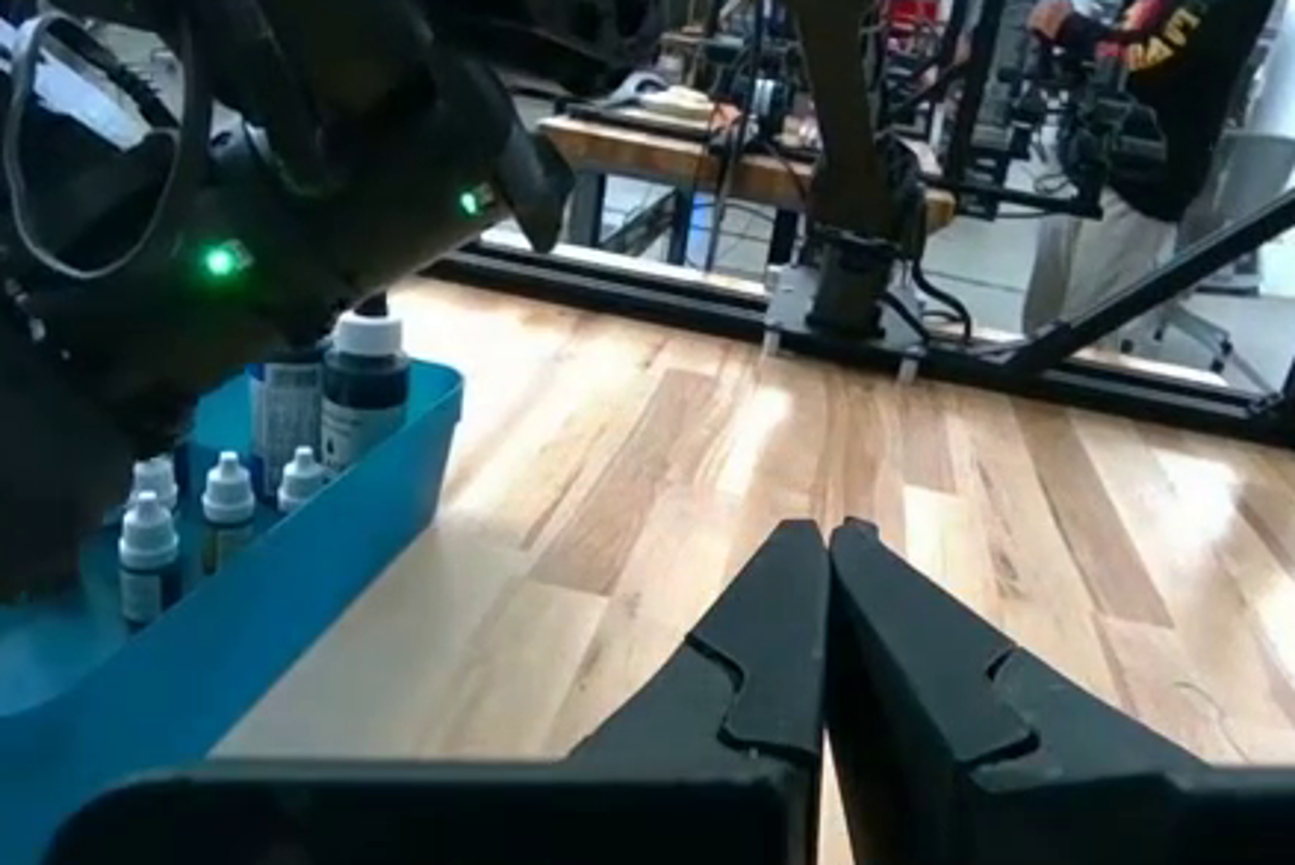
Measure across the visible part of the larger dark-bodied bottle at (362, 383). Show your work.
Physical span ~ 3.5 cm
Edges: (323, 383), (408, 383)
Apparent span = 408 - 323 = 85 px
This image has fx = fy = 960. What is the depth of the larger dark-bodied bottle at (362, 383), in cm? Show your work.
Depth = focal length * physical span / apparent span = 960 * 3.5 / 85 = 39.5 cm
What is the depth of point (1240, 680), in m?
0.442
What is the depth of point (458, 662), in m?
0.359
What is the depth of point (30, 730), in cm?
22.9
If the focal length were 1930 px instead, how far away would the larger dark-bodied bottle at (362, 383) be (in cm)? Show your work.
Depth = focal length * physical span / apparent span = 1930 * 3.5 / 85 = 79.5 cm
